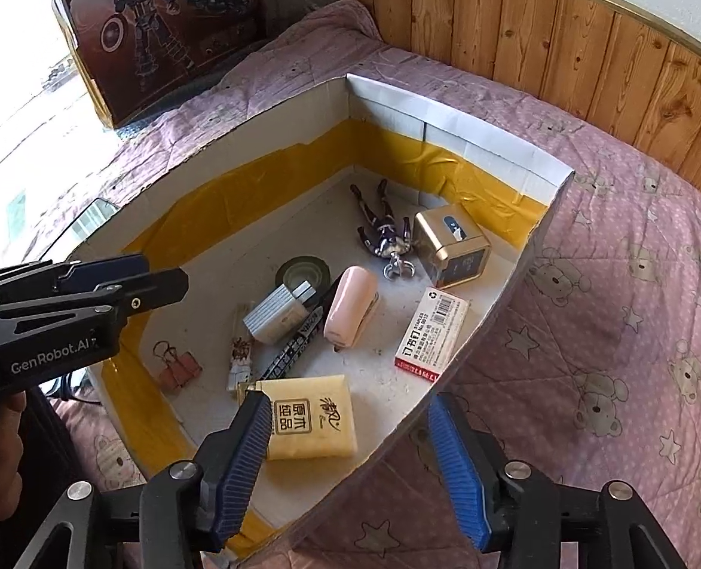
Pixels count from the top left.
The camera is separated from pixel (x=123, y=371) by 209 mm.
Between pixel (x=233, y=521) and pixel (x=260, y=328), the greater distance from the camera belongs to pixel (x=260, y=328).
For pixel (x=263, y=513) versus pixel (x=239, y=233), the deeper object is pixel (x=239, y=233).
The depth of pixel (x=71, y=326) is 99 mm.
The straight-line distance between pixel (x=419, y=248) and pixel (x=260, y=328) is 148 mm.
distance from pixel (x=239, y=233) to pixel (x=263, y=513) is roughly 237 mm
